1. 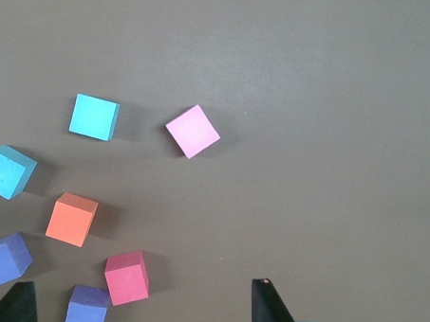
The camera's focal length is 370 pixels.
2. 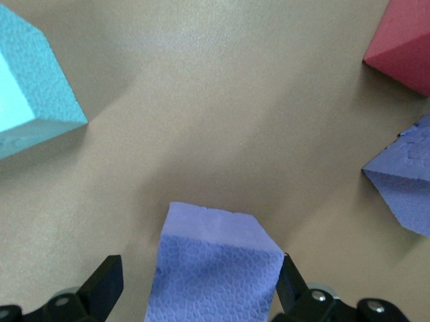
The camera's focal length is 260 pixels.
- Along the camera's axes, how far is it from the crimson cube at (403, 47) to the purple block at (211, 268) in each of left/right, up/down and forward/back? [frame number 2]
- 10.7 cm left / 11.2 cm down / 2.8 cm back.
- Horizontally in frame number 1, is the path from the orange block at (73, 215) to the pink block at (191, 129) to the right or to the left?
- Right.
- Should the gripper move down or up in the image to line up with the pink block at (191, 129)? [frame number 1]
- Up.
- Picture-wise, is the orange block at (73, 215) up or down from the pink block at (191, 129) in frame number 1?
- Down.
